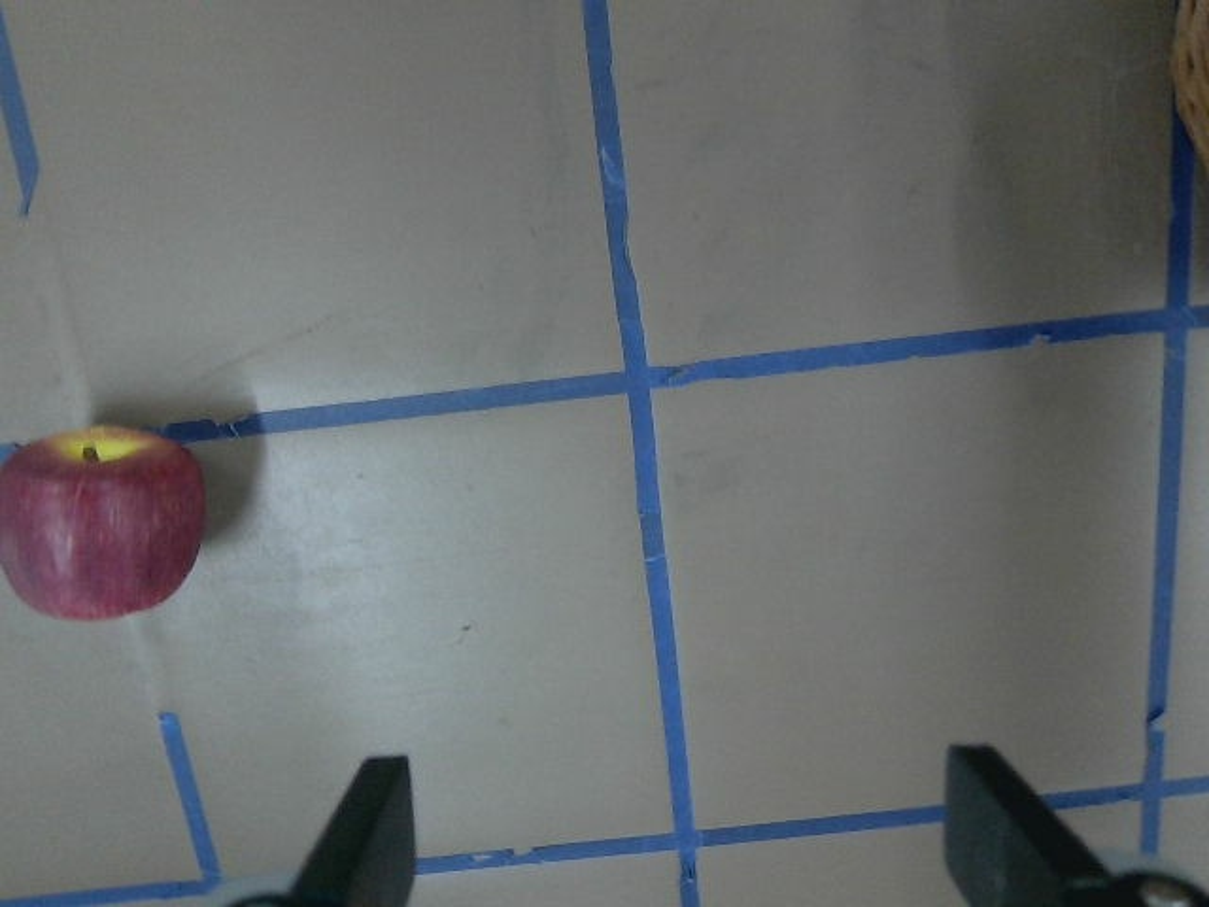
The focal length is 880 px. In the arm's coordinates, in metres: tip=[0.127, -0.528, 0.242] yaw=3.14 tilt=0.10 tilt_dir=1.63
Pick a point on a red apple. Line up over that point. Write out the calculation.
Red apple: at (102, 505)
Where the gripper would land: (634, 477)
Gap right in the image ≈ -0.204 m
Gap up in the image ≈ 0.010 m (measured parallel to the ground, though from here the point appears below the landing spot)
Image right, in the arm's axes = (cos(yaw), sin(yaw)) = (cos(3.14), sin(3.14)) = (-1.000, 0.002)
Image up, in the arm's axes = (-sin(yaw), cos(yaw)) = (-0.002, -1.000)
Move = gap right · image right + gap up · image up = -0.204 · (-1.000, 0.002) + 0.010 · (-0.002, -1.000) = (0.204, -0.010) m
New position = tip + move = (0.127, -0.528) + (0.204, -0.010) = (0.331, -0.538) m
Distance to move = √(0.204² + (-0.010)²) = 0.204 m
Lined up before moving (within 0.02 m)? 0.204 ≥ 0.02, so no
